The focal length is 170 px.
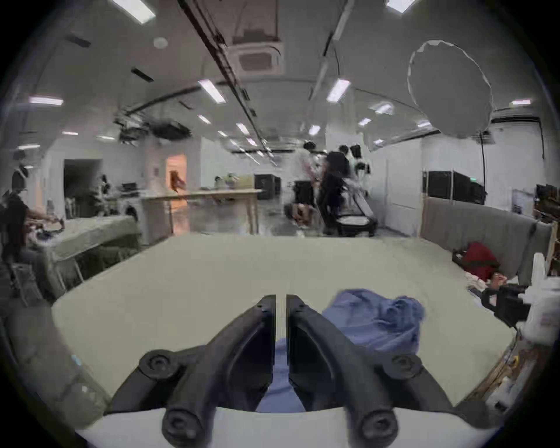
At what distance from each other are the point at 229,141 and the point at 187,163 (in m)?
2.537

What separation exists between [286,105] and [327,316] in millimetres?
8228

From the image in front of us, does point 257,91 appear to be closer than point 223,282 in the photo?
No

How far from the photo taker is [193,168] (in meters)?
6.249

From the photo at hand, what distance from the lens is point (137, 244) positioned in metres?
1.474

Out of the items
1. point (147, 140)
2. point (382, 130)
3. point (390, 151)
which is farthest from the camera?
point (382, 130)

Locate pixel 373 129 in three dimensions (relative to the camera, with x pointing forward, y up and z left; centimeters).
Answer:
(647.9, 465.4, -457.0)

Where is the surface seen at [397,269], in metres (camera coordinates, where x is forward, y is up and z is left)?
(0.618, -0.208, -0.534)

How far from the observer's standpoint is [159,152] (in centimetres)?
592.4

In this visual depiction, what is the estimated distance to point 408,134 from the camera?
6.075 metres

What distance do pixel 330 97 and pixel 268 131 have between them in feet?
15.422

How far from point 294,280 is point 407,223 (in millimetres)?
2904

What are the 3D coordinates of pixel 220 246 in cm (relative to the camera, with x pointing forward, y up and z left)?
(93.5, -13.3, 35.1)

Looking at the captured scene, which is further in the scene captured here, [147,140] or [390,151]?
[147,140]

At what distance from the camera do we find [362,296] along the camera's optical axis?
1.471 feet

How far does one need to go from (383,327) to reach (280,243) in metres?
0.760

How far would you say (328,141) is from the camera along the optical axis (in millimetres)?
5434

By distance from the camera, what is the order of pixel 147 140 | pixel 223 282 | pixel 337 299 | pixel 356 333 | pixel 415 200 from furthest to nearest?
pixel 147 140
pixel 415 200
pixel 223 282
pixel 337 299
pixel 356 333

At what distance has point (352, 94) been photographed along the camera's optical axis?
472.3cm

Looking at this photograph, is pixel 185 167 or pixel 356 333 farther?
pixel 185 167

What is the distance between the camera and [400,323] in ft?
0.995

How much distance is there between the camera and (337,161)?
2.422 meters

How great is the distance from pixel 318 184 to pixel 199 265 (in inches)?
103.16
